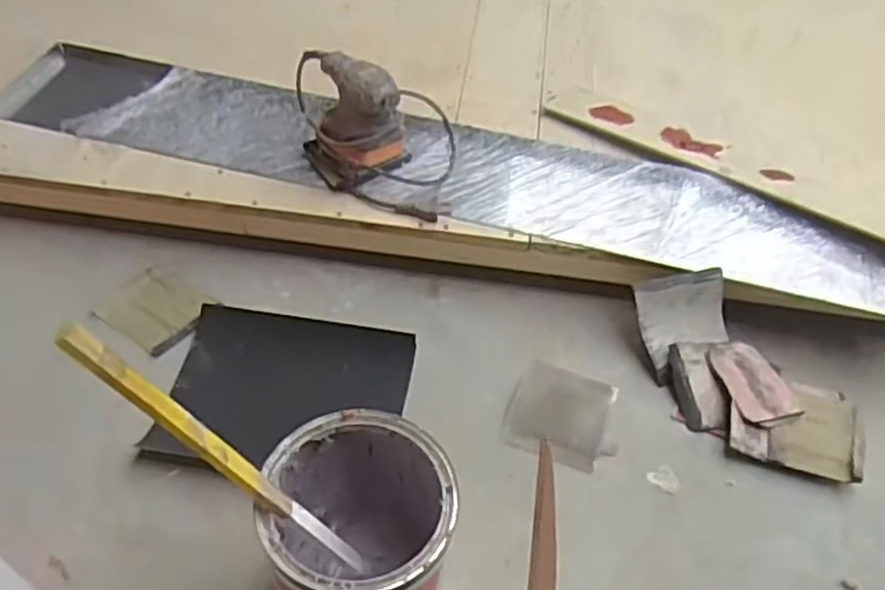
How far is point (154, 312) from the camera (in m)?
0.949
